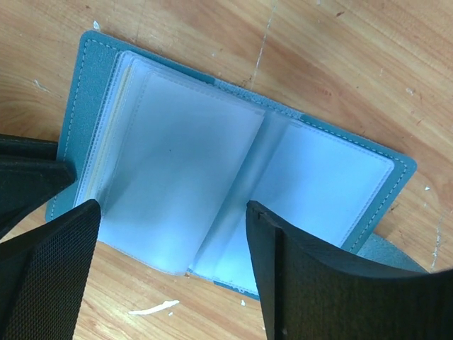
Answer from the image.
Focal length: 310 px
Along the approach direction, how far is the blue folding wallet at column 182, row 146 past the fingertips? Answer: 14 mm.
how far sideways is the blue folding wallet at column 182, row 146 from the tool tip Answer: Right: 5 mm.
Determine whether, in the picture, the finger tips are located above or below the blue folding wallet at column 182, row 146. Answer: Below.
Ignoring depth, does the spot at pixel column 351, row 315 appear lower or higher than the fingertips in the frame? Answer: Lower.
